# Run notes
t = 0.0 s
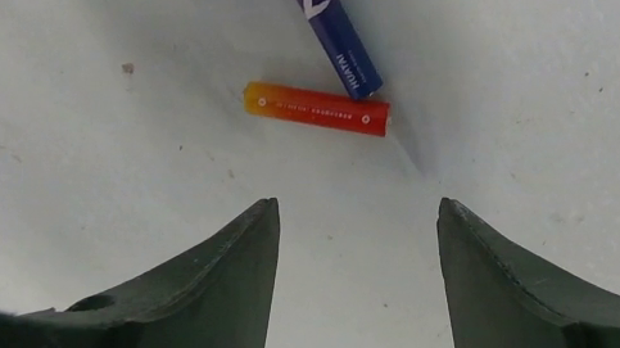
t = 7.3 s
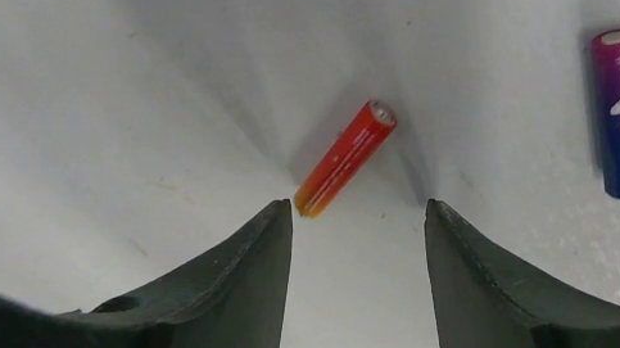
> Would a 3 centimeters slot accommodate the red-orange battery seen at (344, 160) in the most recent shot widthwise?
Yes
